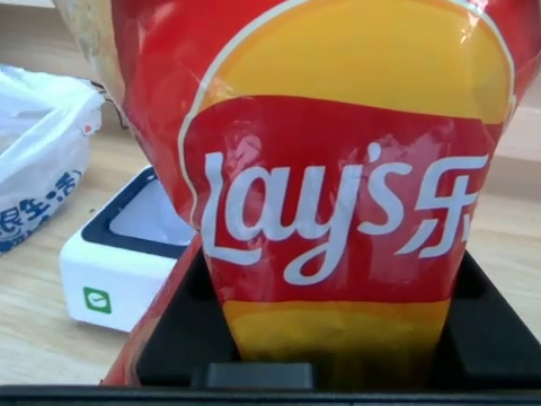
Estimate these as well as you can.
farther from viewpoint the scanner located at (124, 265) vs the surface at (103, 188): surface at (103, 188)
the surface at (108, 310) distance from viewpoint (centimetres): 23.1
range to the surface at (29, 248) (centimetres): 32.5
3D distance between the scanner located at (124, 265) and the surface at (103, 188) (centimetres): 23.3
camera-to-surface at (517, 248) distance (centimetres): 33.3
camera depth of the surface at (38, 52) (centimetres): 69.7
